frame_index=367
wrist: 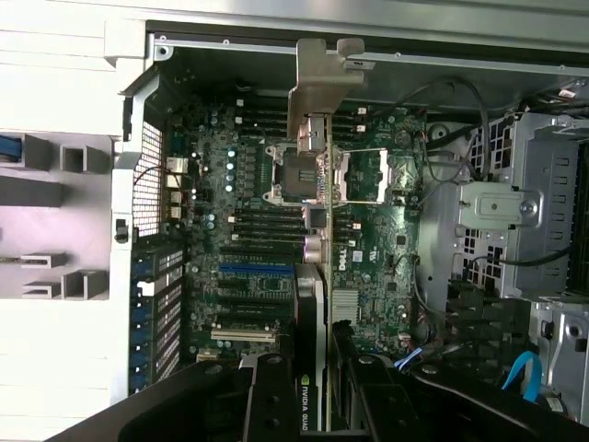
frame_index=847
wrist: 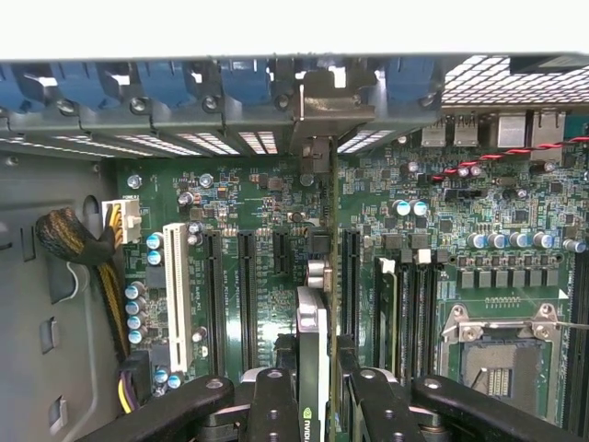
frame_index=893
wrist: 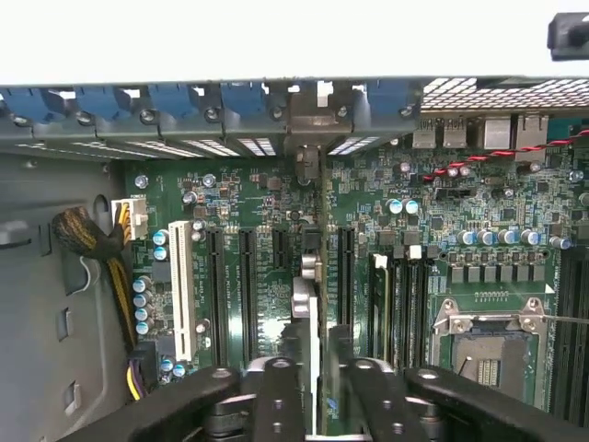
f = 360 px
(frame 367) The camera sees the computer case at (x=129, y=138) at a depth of 30.7 centimetres.
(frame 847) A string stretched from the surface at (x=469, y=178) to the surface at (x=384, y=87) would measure 13.7 centimetres.
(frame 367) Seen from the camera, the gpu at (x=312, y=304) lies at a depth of 14.2 centimetres.
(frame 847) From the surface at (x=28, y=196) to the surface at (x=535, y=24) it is 17.6 centimetres.
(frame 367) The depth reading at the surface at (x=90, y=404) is 46.5 centimetres.
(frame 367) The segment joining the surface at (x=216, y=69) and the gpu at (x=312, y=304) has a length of 28.7 centimetres.
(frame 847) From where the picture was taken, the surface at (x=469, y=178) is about 21.3 centimetres away.
